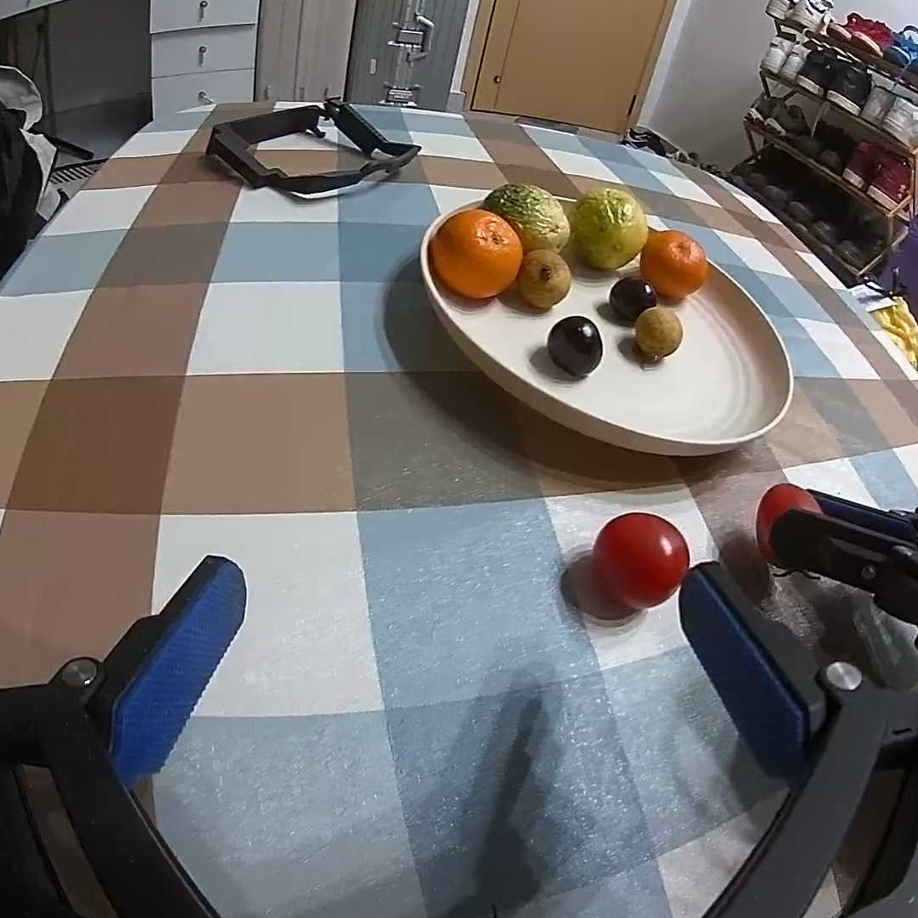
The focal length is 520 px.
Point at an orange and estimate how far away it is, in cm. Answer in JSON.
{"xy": [473, 251], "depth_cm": 22.4}
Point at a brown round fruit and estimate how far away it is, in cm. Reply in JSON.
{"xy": [543, 278], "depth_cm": 23.8}
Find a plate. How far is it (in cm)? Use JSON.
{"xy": [713, 397], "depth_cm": 23.8}
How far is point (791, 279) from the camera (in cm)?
39.1
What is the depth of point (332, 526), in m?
0.159
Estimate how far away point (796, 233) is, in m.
1.369
